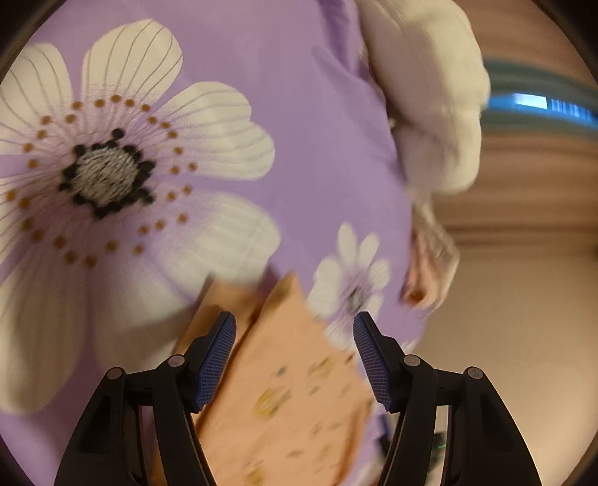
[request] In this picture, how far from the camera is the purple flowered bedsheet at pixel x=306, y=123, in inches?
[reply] The purple flowered bedsheet at pixel x=306, y=123 sits about 8.8 in away.
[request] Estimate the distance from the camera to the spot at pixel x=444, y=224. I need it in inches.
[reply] The depth is 48.6 in.
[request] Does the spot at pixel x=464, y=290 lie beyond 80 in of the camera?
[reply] nope
